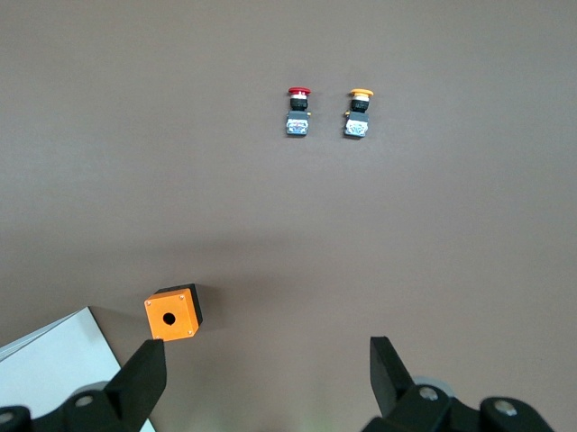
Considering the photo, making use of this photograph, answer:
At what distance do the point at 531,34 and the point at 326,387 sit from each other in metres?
0.735

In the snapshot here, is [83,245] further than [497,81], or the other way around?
[83,245]

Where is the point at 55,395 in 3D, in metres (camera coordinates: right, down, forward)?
(-0.349, 0.265, 0.513)

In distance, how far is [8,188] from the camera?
0.638m

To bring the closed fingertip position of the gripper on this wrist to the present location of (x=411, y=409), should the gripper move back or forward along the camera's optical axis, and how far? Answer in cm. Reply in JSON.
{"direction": "back", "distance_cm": 6.6}

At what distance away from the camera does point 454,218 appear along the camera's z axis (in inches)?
24.88

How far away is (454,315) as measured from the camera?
65.4 centimetres

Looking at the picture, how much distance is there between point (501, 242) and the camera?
63.6 cm

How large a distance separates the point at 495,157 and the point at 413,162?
147 mm

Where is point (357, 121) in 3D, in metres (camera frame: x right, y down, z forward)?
(0.113, -0.161, 0.587)

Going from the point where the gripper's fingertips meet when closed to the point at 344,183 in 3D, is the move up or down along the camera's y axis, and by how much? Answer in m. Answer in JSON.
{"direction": "up", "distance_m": 0.121}

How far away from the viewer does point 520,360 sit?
66.3 centimetres

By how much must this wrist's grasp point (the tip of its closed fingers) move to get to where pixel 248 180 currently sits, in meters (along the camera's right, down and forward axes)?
(-0.065, -0.126, 0.466)

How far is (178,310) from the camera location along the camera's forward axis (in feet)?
1.949

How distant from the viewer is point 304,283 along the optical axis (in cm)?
65.1

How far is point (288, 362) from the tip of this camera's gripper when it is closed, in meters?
0.554

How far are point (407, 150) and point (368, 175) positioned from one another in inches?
3.26

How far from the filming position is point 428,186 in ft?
2.053

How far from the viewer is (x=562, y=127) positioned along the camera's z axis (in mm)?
609

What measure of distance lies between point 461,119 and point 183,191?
1.678 ft

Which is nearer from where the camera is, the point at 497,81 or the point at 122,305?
the point at 497,81

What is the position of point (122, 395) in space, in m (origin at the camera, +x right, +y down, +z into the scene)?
(-0.056, 0.059, 0.114)

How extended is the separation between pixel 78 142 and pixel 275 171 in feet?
1.182

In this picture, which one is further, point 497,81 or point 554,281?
point 554,281

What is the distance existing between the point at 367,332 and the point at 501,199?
0.347 metres
